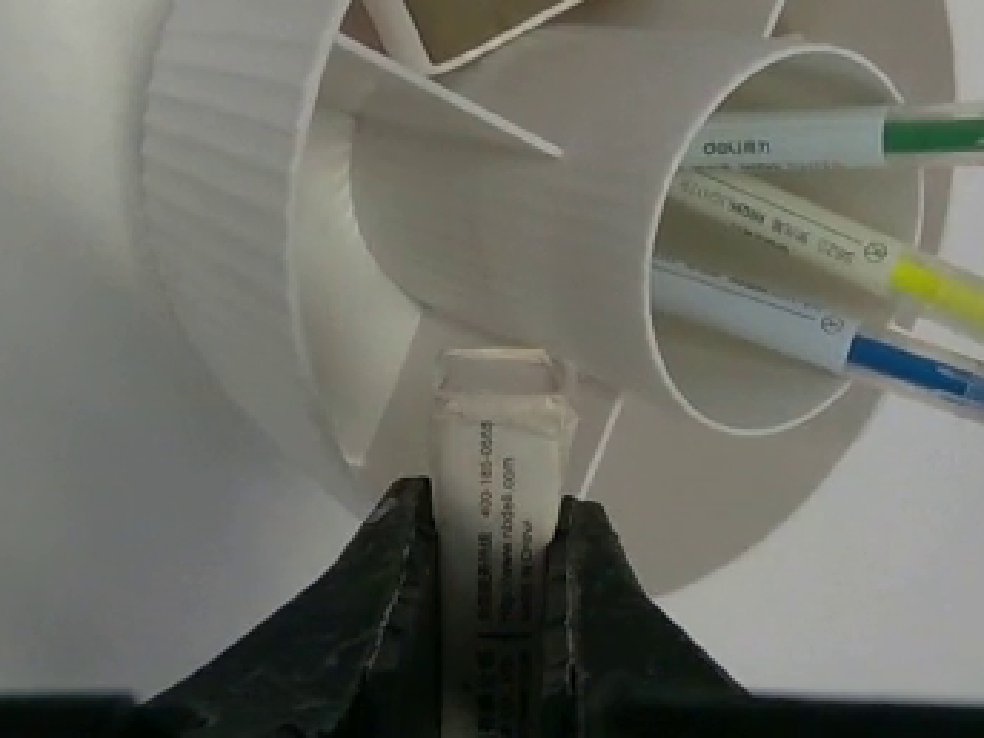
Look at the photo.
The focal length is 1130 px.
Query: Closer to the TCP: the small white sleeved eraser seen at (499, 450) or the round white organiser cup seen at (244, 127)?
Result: the small white sleeved eraser
